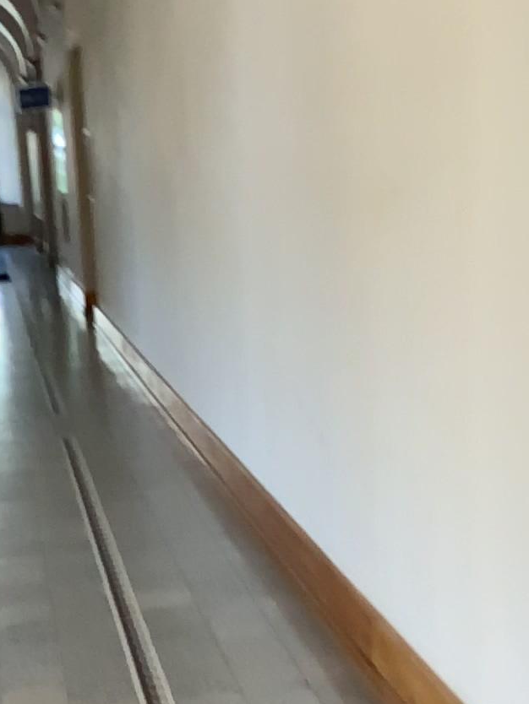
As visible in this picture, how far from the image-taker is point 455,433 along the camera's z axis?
309 cm

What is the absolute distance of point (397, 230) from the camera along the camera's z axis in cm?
339

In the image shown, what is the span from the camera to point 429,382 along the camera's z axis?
10.6 ft

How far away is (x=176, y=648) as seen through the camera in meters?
4.07

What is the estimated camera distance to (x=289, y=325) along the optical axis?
15.0 ft

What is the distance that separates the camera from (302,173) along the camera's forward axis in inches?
167

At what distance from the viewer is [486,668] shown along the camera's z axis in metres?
2.99
